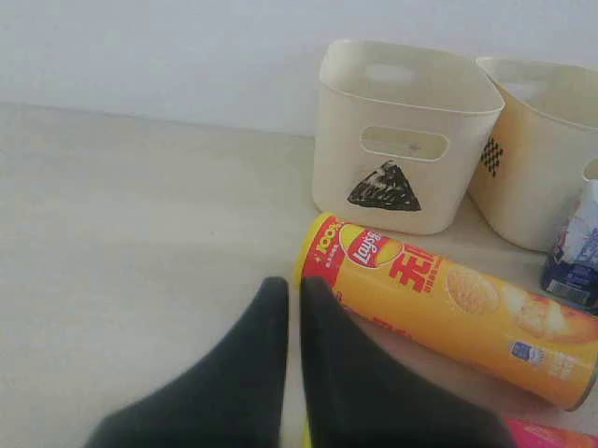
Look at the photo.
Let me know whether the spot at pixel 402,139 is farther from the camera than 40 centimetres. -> yep
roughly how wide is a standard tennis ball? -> A standard tennis ball is about 6.7 cm in diameter.
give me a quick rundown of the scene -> Two cream bins stand at the back of a light tabletop against a pale wall. In front of them a yellow-orange Lay's chip canister lies on its side, with a dark blue and white item at the right edge and part of a red and yellow item at the bottom. The dark gripper fingers are blurry in the foreground.
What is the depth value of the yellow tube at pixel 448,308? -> 32.4 centimetres
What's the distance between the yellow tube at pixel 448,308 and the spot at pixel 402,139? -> 22.6 centimetres
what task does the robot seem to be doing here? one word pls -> Sorting
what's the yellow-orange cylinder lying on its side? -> A Lay's chip canister
